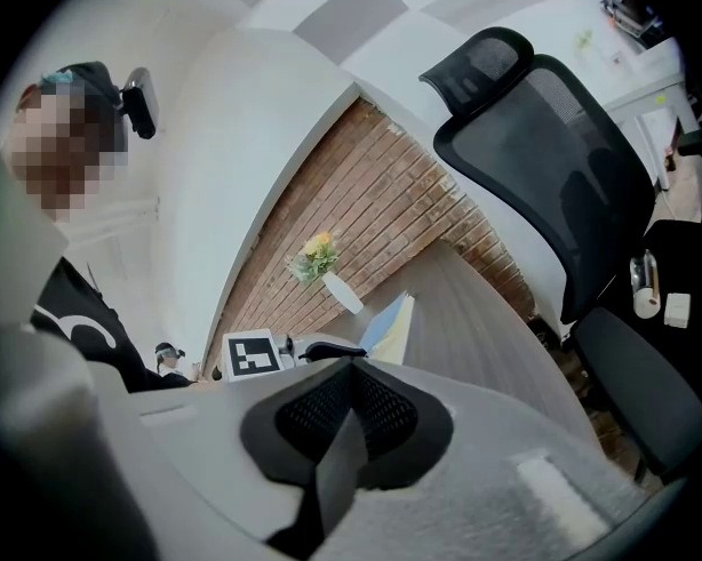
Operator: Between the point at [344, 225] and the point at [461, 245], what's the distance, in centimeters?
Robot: About 51.2 cm apart.
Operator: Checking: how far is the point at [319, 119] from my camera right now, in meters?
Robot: Estimated at 0.507 m.
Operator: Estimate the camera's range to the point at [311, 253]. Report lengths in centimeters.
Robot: Looks like 65.7 cm.
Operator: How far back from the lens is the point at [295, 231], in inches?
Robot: That's 34.1 in.
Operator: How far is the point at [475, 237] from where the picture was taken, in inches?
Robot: 23.7 in, roughly.
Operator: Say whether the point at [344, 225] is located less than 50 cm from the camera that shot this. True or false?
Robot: False.
